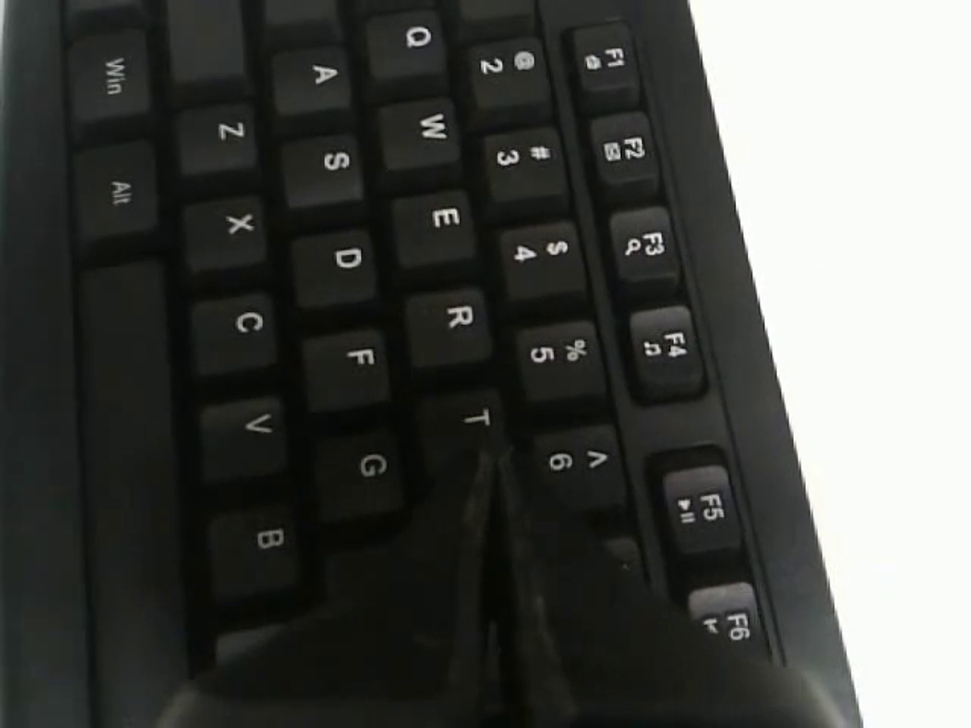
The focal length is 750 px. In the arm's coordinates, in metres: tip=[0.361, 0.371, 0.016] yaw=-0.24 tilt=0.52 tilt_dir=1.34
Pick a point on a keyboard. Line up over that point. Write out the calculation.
Keyboard: at (352, 241)
Going straight down, the gripper lands at: (492, 536)
Error right in the picture ≈ -0.027 m
Error up in the picture ≈ 0.053 m
Picture right, in the arm's axes = (cos(yaw), sin(yaw)) = (cos(-0.24), sin(-0.24)) = (0.971, -0.238)
Picture up, in the arm's axes = (-sin(yaw), cos(yaw)) = (0.238, 0.971)
Move = error right × picture right + error up × picture up = -0.027 × (0.971, -0.238) + 0.053 × (0.238, 0.971) = (-0.014, 0.058) m
Target = tip + move = (0.361, 0.371) + (-0.014, 0.058) = (0.347, 0.429) m
Distance to move = √((-0.014)² + 0.058²) = 0.060 m
Lined up before the move (within 0.02 m)? 0.060 ≥ 0.02, so no
